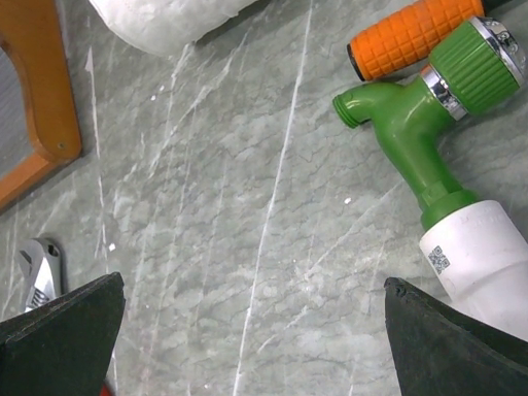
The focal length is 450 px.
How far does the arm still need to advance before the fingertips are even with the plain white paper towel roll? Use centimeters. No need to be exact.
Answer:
17cm in the pointing direction.
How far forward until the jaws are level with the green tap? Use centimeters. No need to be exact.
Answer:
Approximately 9cm.
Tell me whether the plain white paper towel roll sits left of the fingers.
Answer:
Yes.
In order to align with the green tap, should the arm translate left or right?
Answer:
Right, I think.
